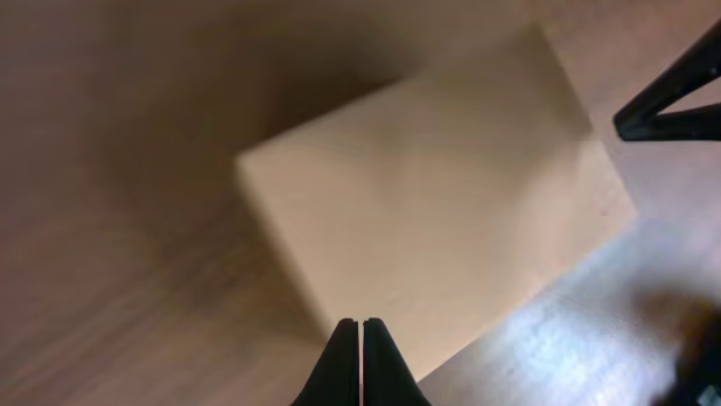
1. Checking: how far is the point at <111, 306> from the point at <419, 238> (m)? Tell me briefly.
Estimated: 0.204 meters.
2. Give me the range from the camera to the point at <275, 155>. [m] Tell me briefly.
I'd say 0.181 meters.
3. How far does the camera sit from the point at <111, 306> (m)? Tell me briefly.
0.245 meters from the camera.
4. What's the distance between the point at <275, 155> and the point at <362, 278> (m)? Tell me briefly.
My estimate is 0.072 meters.
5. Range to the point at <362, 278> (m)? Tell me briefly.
Roughly 0.183 meters.
